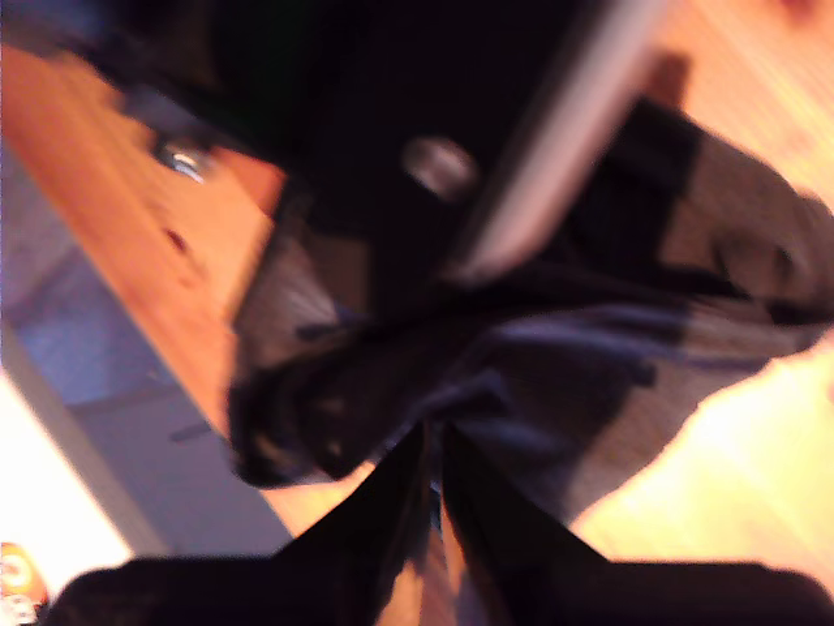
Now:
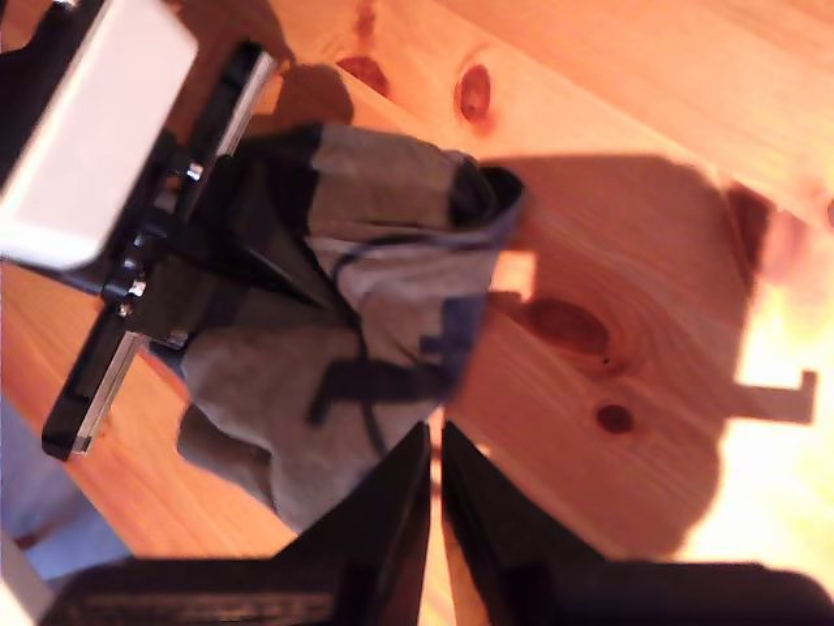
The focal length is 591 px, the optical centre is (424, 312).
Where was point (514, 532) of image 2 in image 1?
on the gripper
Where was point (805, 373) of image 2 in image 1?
out of view
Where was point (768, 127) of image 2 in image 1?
out of view
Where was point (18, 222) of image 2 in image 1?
moved
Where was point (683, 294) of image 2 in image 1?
out of view
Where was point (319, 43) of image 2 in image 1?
out of view
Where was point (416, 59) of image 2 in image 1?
out of view
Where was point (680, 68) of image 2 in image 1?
out of view
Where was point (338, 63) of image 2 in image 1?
out of view
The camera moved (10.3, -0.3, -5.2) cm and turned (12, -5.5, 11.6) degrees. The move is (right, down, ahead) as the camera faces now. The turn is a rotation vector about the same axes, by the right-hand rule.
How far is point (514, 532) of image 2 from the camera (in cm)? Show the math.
Match in image 1: it moves with the camera, so can't triangulate
Depth ≈ 8.4 cm
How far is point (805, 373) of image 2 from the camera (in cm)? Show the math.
Match in image 1: out of view, so can't triangulate
Depth ≈ 21.8 cm
